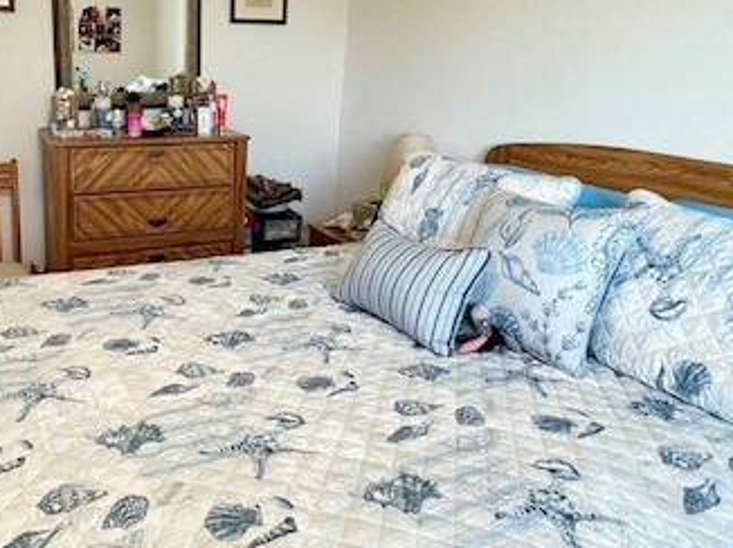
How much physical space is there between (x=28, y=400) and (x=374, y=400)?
699 millimetres

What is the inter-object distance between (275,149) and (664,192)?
83.1 inches

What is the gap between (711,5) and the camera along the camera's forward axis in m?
1.97

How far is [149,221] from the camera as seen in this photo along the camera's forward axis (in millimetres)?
2897

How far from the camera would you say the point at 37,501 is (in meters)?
1.00

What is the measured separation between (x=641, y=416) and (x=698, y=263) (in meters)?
0.40

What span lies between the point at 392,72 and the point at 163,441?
2.53 meters

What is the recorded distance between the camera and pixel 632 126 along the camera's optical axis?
2.24m

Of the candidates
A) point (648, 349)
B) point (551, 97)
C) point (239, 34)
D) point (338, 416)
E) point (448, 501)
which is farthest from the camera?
point (239, 34)

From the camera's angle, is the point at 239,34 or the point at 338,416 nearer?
the point at 338,416

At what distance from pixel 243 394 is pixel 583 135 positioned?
159 centimetres

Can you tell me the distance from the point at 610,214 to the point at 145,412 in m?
1.20

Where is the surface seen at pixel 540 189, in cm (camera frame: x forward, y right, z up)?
(209, 51, 27)

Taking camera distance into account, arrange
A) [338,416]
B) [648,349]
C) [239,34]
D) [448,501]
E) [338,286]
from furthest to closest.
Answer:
[239,34] > [338,286] > [648,349] > [338,416] > [448,501]

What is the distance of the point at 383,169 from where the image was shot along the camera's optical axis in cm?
334

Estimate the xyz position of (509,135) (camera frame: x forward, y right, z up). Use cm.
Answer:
(266, 54, 55)

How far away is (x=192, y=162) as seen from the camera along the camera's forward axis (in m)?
2.93

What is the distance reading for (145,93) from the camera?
121 inches

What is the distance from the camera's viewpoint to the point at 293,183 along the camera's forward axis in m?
3.76

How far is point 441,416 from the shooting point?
140cm

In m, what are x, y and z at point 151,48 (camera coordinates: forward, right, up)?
(3.08, -1.07, 1.13)

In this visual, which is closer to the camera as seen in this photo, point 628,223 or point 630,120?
point 628,223

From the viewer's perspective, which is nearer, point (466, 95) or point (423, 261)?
point (423, 261)
